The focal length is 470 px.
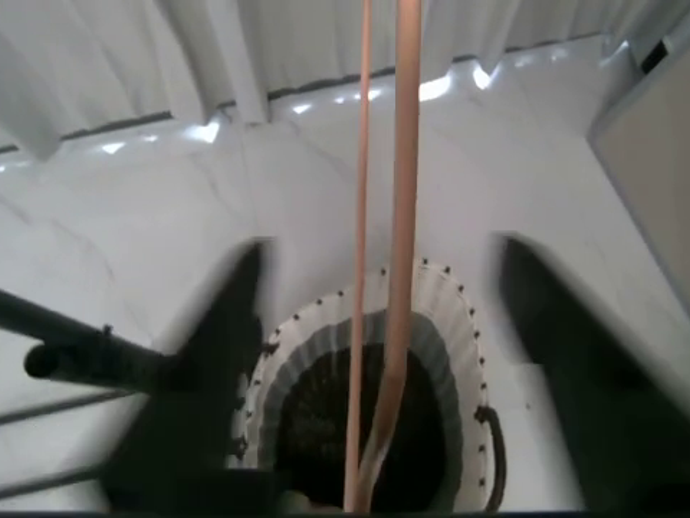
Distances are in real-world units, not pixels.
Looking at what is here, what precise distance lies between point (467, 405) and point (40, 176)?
3.828 feet

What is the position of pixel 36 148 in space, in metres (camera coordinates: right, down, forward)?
(-0.772, -0.275, 1.153)

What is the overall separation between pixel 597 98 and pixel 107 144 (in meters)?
1.35

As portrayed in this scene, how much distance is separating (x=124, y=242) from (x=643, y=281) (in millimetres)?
1270

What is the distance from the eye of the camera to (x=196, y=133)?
4.046 feet

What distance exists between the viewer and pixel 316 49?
116.6 centimetres

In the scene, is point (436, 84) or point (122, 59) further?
point (436, 84)

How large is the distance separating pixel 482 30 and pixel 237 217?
80.8 centimetres

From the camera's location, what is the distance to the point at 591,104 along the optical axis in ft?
4.25

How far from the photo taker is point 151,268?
3.656ft

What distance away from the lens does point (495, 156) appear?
122.9cm

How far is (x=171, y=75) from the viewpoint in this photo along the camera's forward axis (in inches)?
43.05

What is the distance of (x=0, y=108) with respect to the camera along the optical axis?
103.8 centimetres

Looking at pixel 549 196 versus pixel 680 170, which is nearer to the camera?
pixel 680 170

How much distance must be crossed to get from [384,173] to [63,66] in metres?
0.79

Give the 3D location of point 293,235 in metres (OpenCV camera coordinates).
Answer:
(-0.127, -0.059, 1.150)

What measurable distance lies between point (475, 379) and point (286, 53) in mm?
900

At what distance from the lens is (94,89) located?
1.12 meters

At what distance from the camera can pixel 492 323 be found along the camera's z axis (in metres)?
1.07

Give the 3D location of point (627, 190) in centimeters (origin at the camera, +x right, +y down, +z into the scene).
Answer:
(71.9, -17.4, 117.6)
